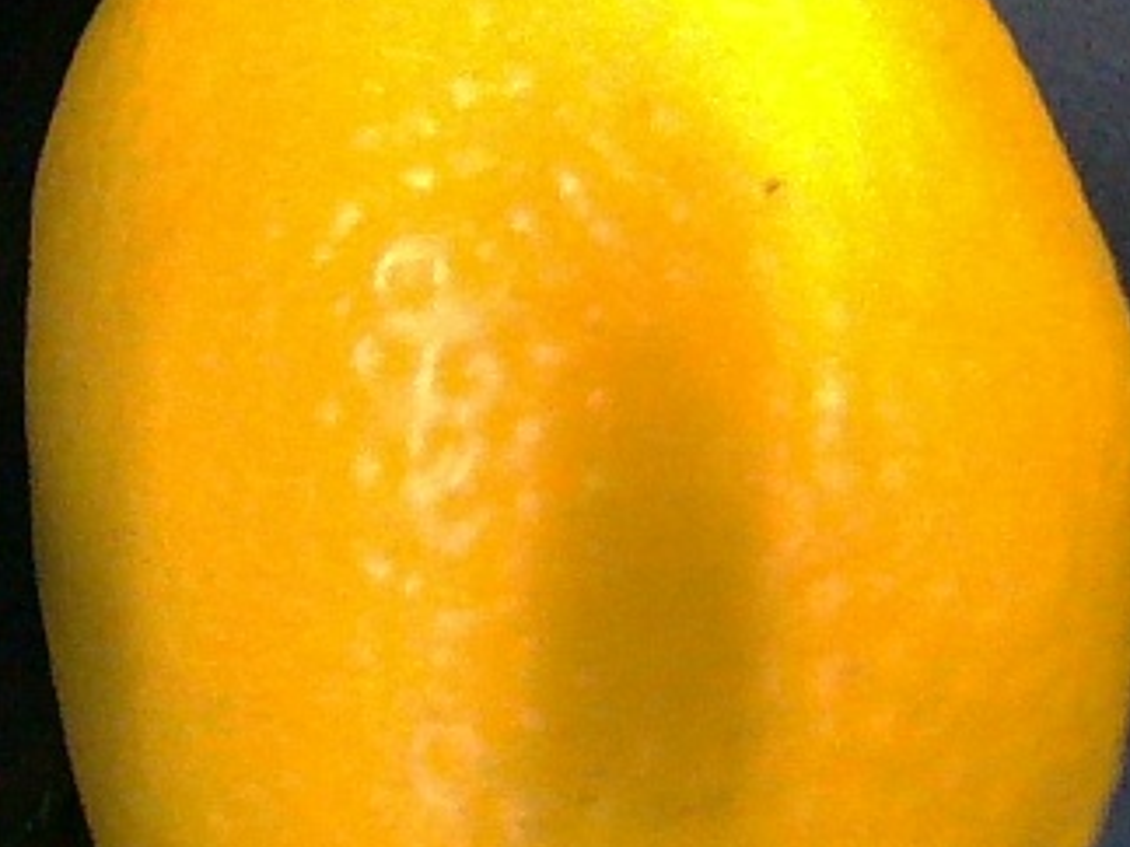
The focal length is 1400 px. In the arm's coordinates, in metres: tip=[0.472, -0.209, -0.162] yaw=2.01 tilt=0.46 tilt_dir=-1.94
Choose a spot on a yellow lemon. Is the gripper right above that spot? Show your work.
Yellow lemon: at (589, 414)
Where the gripper would land: (719, 753)
Gap right in the picture ~ 0.002 m
Gap up in the picture ~ 0.031 m
Picture right, in the arm's axes = (cos(yaw), sin(yaw)) = (cos(2.01), sin(2.01)) = (-0.425, 0.905)
Picture up, in the arm's axes = (-sin(yaw), cos(yaw)) = (-0.905, -0.425)
Move = gap right * picture right + gap up * picture up = 0.002 * (-0.425, 0.905) + 0.031 * (-0.905, -0.425) = (-0.029, -0.011) m
Goal = tip + move = (0.472, -0.209) + (-0.029, -0.011) = (0.443, -0.220) m
Length of the move = sqrt((-0.029)**2 + (-0.011)**2) = 0.031 m
Lined up (within 0.02 m)? 0.031 >= 0.02, so no
